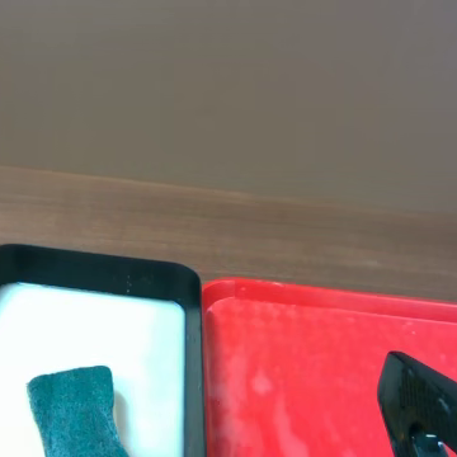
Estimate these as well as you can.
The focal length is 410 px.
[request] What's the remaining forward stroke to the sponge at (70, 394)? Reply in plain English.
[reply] The approach-axis offset between the TCP and the sponge at (70, 394) is 4.2in.
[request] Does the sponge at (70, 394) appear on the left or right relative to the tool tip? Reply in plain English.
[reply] In the photo, the sponge at (70, 394) is found to the left of the gripper.
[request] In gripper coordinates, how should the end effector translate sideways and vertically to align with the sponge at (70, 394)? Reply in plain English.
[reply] In gripper coordinates, pointing the fingers straight at the sponge at (70, 394) calls for a shift of 2.4in to the left and 4.9in down.
